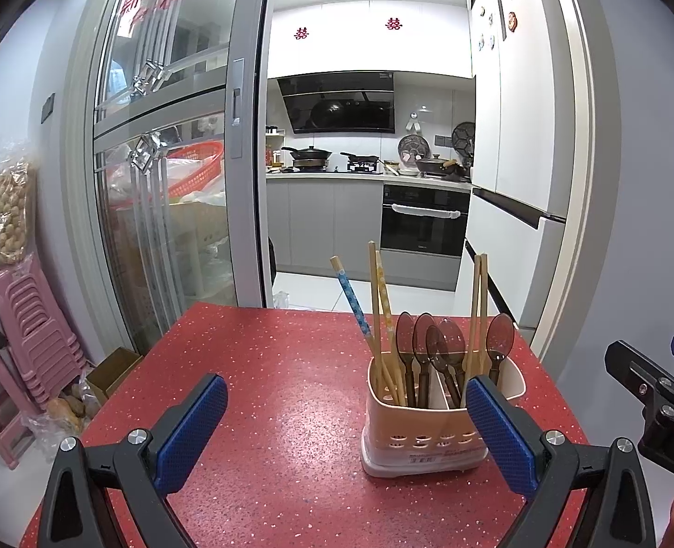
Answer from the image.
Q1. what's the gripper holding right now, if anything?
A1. nothing, it looks empty

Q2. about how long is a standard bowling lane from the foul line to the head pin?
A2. 60 feet, about 18.3 m

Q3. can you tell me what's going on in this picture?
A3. a robot gripper with blue pads is in front of a speckled red table with a holder full of spoons and chopsticks, and there's a kitchen in the background.

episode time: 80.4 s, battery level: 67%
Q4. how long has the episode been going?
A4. it's been going for 80.4 s.

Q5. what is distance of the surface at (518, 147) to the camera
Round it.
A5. 64 centimetres

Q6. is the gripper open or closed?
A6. it's open.

